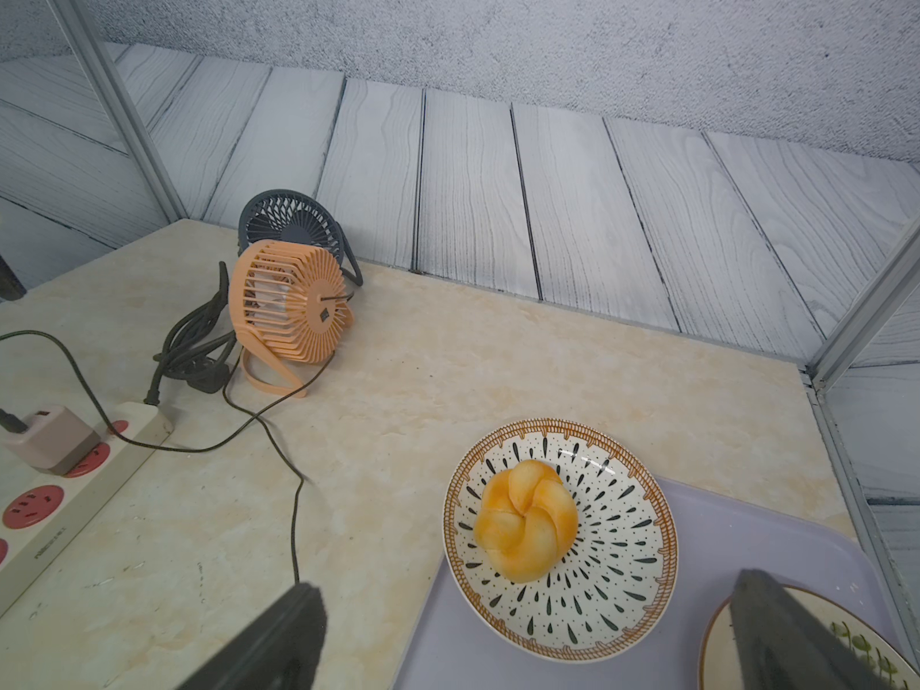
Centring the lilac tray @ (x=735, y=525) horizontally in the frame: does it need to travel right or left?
left
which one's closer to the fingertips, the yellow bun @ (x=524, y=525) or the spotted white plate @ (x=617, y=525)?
the yellow bun
